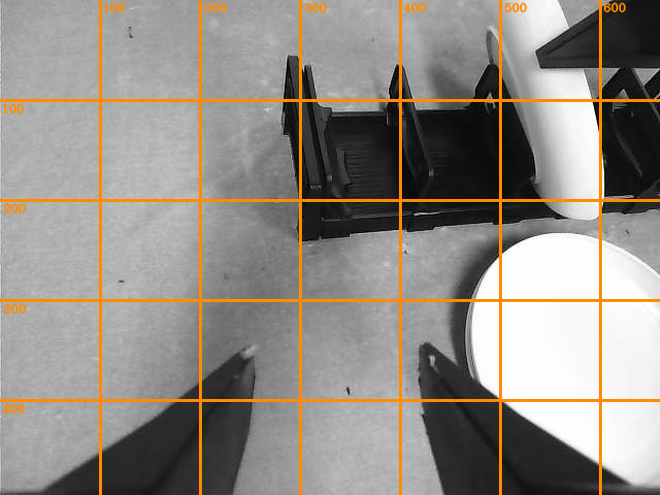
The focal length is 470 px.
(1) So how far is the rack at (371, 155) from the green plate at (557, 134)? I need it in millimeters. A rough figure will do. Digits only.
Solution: 168
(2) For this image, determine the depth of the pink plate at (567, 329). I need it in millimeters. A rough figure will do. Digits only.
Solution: 374
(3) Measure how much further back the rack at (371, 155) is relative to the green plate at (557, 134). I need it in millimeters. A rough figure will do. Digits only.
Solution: 134
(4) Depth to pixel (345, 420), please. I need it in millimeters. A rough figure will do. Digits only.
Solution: 323
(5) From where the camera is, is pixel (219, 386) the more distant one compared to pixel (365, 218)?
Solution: No.
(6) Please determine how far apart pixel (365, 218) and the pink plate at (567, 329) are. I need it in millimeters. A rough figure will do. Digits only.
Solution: 183
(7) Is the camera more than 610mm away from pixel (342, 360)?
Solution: No.
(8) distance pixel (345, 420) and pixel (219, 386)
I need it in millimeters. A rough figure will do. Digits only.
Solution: 244
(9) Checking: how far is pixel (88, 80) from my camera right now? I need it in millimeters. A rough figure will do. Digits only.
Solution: 409
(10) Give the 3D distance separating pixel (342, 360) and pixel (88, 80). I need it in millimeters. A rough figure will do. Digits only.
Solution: 324
